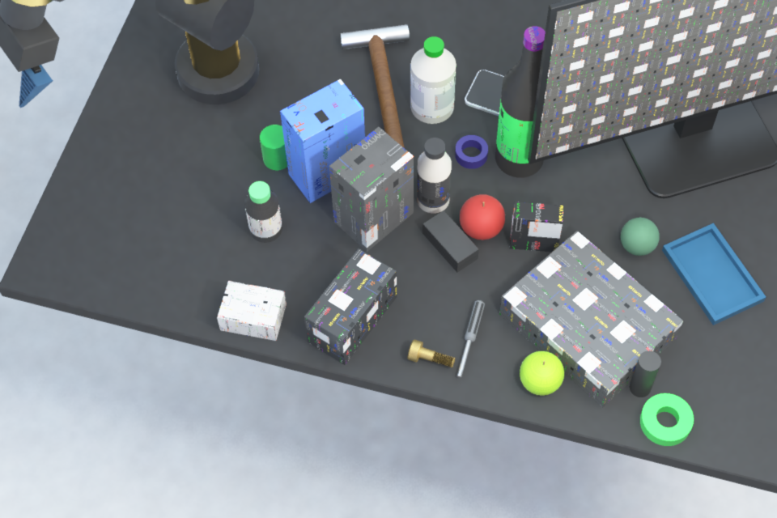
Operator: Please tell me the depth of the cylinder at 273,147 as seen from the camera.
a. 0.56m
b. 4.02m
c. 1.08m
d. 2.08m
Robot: d.
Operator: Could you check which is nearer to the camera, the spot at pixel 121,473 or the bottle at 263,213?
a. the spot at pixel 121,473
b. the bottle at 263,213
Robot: b.
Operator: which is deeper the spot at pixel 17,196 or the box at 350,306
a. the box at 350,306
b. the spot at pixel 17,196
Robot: b.
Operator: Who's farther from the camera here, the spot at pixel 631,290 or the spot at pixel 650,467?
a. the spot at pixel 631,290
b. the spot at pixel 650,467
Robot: b.
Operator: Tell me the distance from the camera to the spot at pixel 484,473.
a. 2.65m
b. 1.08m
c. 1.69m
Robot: a.
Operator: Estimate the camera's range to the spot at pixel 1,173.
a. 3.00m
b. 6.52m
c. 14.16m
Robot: a.
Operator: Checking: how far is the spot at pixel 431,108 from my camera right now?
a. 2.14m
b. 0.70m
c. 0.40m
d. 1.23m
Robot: a.
